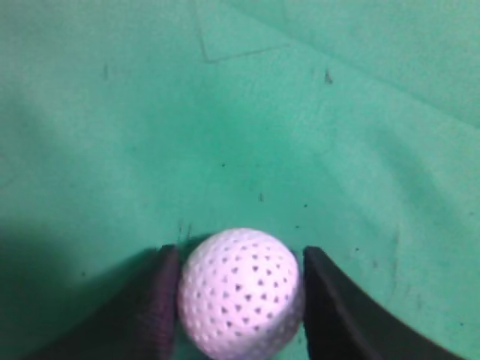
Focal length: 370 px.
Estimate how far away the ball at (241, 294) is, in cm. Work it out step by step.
Physical size ≈ 3.5 cm
Endpoints: (179, 294), (302, 294)
Size in the image = 302 - 179 = 123 px
Distance = focal length × physical size / size in the image = 370 × 3.5 / 123 = 10.5 cm
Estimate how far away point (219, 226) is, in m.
0.133
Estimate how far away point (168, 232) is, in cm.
13.2
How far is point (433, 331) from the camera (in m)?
0.137
